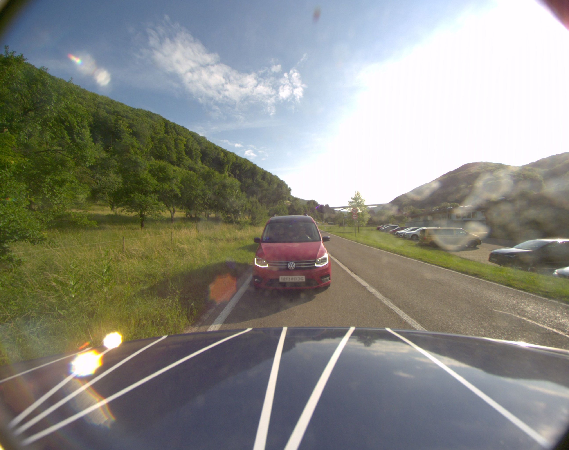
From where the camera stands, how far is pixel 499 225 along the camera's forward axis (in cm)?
2627

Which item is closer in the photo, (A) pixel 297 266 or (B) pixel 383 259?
(A) pixel 297 266

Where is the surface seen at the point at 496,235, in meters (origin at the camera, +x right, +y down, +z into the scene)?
(28.25, 1.16, 26.73)

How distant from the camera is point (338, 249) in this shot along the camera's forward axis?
38.9 ft

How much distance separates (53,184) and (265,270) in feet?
40.3

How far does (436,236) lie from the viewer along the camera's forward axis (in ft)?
64.8

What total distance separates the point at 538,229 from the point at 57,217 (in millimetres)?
41718

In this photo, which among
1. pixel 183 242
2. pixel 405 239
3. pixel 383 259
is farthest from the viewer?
pixel 405 239

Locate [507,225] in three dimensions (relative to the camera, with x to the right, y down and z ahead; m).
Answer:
(28.29, -0.15, 25.44)

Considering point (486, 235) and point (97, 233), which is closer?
point (97, 233)

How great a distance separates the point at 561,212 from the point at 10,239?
3746cm

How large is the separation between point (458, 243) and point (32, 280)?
27.1 m

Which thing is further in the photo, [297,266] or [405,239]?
[405,239]

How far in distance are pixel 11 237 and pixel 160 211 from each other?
61.2 ft

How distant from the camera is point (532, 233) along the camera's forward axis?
21.7m

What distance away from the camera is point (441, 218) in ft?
176

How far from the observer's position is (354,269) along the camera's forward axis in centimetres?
688

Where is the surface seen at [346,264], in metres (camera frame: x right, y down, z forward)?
(2.32, 1.44, 7.67)

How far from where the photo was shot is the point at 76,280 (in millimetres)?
5058

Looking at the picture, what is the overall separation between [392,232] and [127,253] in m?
41.5

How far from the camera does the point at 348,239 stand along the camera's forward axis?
1846 cm

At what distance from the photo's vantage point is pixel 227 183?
28.6 meters

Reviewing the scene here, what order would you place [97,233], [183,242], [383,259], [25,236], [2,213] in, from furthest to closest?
1. [97,233]
2. [183,242]
3. [383,259]
4. [2,213]
5. [25,236]
